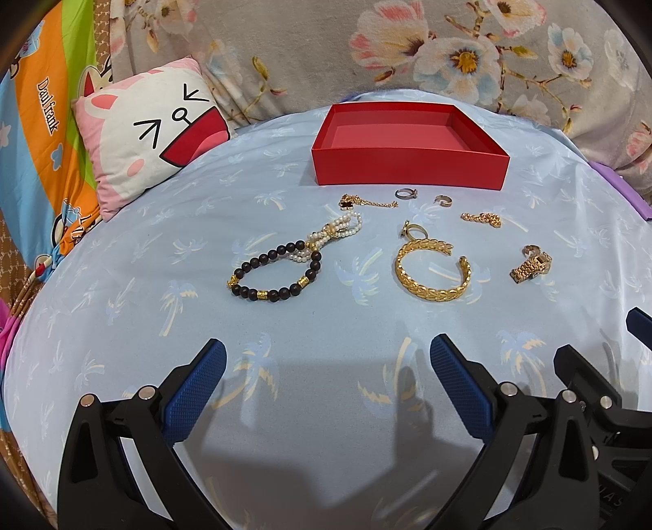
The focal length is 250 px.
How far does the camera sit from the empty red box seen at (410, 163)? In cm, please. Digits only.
25.3
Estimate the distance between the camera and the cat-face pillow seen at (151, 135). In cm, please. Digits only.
36.1
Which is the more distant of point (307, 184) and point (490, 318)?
point (307, 184)
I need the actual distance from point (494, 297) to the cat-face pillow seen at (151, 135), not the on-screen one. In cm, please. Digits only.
58.9
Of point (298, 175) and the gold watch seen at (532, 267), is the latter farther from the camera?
no
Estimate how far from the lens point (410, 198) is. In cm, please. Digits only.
25.1
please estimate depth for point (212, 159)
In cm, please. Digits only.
43.8
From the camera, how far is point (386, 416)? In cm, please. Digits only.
10.9
